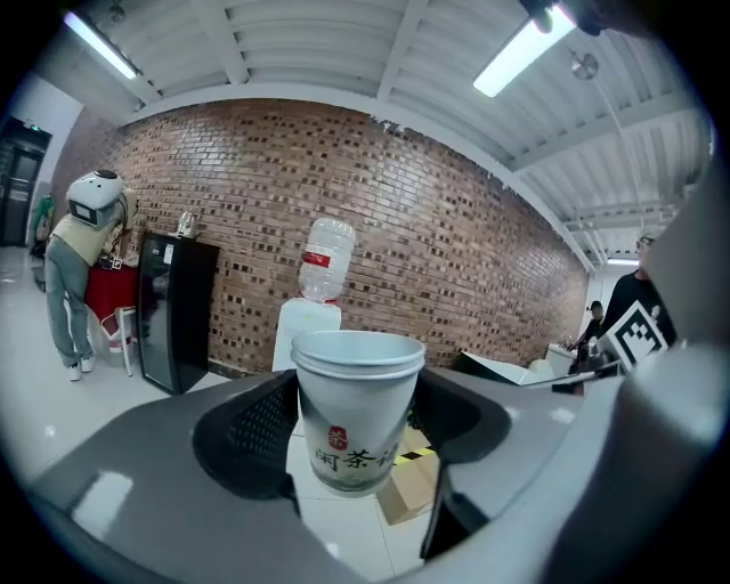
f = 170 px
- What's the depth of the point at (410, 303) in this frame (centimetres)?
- 132.6cm
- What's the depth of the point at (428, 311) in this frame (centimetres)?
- 136.3cm
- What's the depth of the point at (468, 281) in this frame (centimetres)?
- 140.1cm
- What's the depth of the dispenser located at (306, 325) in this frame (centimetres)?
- 79.7cm
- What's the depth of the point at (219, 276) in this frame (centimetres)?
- 106.2cm
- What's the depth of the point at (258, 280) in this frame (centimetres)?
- 111.9cm
